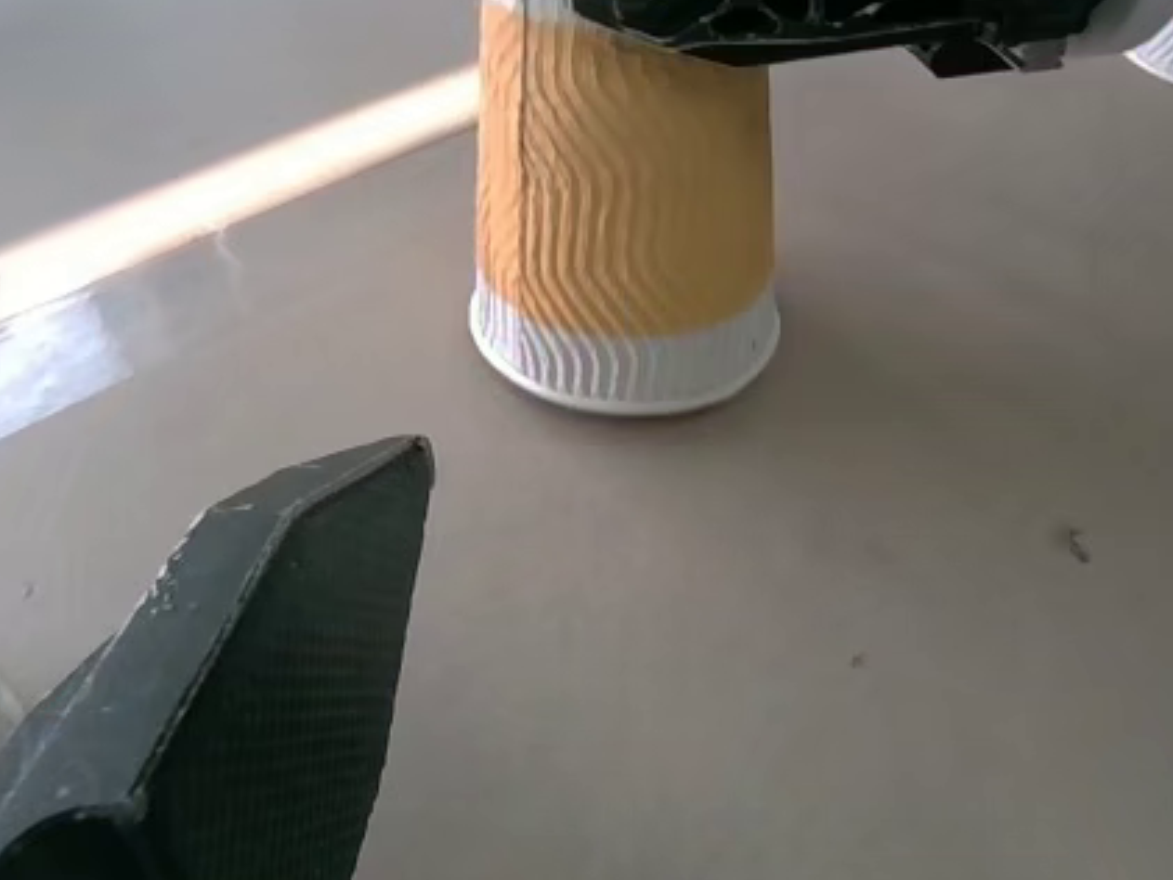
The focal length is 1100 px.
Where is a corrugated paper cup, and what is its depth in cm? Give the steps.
Position in the image: (622, 302)
Edge pixels: (480, 164), (770, 164)
Apparent size = 770 − 480 = 290 px
True size ≈ 5.9 cm
Distance = focal length × true size ÷ apparent size = 1100 × 5.9 ÷ 290 = 22.4 cm
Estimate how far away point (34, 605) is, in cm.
19.4
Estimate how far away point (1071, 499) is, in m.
0.222
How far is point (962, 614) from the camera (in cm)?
20.1
